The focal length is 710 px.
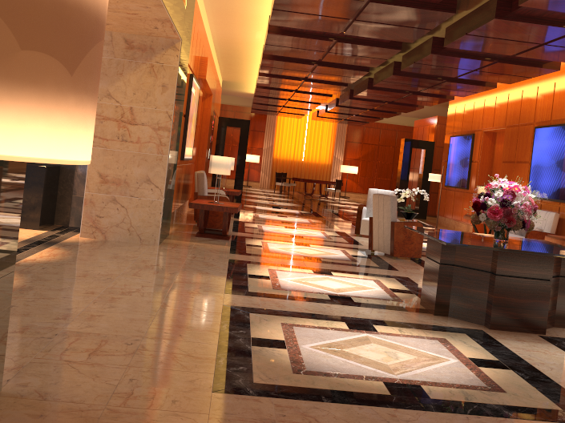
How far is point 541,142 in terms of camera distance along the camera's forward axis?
1391 cm

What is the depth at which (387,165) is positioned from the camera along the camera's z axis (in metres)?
34.1

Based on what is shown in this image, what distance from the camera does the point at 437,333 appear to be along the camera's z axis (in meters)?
5.96

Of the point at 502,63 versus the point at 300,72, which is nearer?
the point at 502,63

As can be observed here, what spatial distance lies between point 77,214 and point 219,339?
608cm

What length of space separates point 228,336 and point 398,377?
126 centimetres

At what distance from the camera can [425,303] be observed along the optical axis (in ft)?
23.1

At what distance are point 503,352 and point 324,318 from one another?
1470 millimetres

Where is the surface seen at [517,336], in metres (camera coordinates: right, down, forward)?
(2.03, 1.08, 6.19)

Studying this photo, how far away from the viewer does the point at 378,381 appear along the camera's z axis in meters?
4.41

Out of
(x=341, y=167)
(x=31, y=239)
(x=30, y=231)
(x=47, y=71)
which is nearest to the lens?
(x=47, y=71)

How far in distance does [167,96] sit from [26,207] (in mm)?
2427

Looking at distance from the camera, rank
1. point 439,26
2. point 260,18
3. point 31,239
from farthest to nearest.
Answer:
point 260,18, point 439,26, point 31,239

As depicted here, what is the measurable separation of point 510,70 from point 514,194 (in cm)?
586

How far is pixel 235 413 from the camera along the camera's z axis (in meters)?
3.60

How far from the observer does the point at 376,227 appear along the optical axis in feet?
36.9

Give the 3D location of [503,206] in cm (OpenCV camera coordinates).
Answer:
(211, -5, 674)

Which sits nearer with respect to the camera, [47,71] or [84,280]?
[47,71]

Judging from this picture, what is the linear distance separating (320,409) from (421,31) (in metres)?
6.99

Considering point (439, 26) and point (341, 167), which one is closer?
point (439, 26)

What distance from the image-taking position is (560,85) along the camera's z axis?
13.4 meters

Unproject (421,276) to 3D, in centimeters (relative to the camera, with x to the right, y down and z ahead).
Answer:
(181, 85, 929)

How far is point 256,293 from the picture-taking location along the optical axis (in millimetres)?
6853
